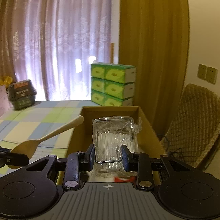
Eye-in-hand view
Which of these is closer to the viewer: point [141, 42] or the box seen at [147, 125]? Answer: The box seen at [147, 125]
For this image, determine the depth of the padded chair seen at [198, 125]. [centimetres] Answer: 58.6 centimetres
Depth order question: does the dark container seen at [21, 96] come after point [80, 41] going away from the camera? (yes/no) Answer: No
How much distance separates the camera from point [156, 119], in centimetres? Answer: 96.0 centimetres
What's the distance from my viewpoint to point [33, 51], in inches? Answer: 53.0 inches
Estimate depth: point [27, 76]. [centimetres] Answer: 149.5 centimetres
